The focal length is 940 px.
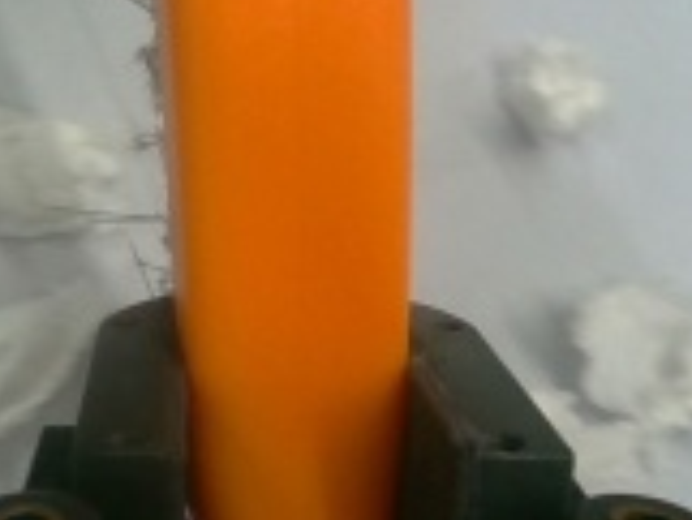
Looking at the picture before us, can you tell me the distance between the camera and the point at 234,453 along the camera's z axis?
0.290 ft

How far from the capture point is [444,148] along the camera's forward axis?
0.26m

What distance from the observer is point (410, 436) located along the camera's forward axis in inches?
3.54

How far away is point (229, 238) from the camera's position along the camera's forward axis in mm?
85

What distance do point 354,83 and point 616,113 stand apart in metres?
0.21

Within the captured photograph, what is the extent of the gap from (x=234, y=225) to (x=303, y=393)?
0.056 feet

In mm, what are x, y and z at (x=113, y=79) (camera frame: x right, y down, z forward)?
(-65, -50, 257)

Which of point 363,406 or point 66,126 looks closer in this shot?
point 363,406

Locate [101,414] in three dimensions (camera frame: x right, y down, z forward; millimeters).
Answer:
(-21, 14, 79)

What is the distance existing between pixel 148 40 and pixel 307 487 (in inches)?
7.95

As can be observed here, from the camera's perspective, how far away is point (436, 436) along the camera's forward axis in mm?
83

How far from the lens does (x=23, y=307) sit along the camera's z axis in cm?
20.0

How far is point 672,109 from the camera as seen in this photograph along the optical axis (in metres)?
0.28

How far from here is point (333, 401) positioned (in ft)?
0.29

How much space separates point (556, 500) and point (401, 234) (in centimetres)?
2.7

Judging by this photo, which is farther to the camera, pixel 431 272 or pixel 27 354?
pixel 431 272

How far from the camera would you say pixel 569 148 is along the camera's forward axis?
0.27 metres

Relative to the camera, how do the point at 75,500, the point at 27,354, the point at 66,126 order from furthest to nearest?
the point at 66,126 > the point at 27,354 > the point at 75,500

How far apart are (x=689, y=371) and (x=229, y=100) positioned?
0.17 meters

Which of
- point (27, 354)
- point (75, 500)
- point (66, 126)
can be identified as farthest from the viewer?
point (66, 126)

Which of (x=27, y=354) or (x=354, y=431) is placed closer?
(x=354, y=431)

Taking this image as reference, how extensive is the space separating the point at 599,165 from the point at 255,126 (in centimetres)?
20.0

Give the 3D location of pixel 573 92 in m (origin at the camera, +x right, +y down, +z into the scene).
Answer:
(0.058, -0.043, 0.261)
